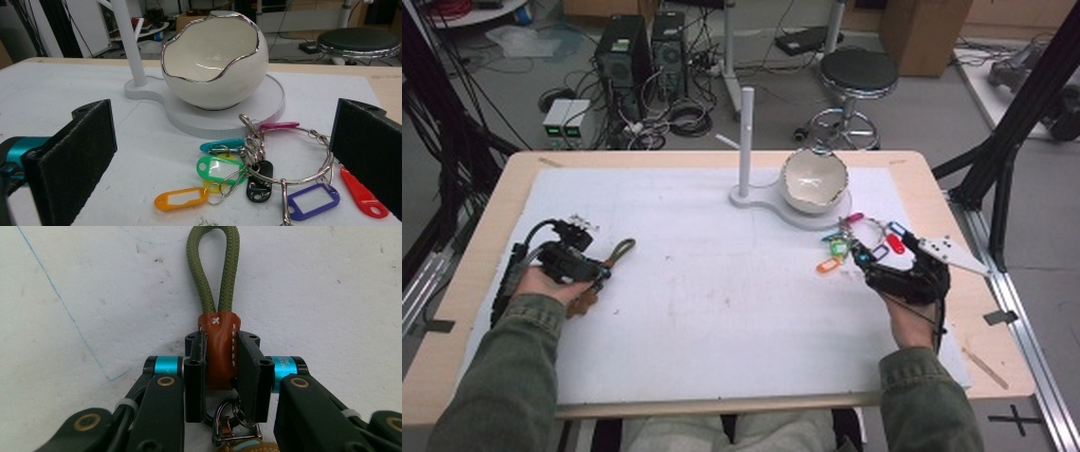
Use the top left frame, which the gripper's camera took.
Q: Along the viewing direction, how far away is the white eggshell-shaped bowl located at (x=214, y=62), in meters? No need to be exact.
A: 0.34m.
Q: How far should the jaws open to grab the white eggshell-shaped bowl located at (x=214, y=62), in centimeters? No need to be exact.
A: 12cm.
